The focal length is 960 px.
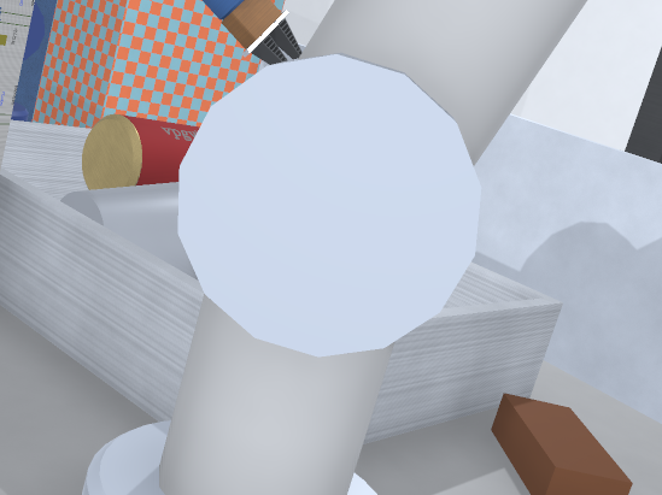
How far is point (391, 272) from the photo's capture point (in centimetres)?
30.5

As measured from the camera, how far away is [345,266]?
305 millimetres

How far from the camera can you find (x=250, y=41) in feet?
3.93

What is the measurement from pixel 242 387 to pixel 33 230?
0.28 metres

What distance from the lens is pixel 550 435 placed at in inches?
22.00

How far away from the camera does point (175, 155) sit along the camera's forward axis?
701mm

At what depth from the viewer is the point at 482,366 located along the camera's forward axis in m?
0.62

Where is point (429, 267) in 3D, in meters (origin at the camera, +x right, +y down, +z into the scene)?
(0.031, 0.006, 0.303)

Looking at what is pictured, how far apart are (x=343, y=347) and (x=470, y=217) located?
5.9cm

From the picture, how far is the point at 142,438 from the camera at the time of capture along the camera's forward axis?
399mm

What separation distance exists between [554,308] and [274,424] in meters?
0.38

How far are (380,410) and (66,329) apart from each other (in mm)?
183

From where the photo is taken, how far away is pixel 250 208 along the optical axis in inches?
11.94

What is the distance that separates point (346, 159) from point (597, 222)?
71.2 cm

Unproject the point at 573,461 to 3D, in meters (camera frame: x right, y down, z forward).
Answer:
(0.133, 0.118, 0.529)

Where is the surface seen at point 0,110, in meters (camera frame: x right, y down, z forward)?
(-0.190, -0.079, 0.553)

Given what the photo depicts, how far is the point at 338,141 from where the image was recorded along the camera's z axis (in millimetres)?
297
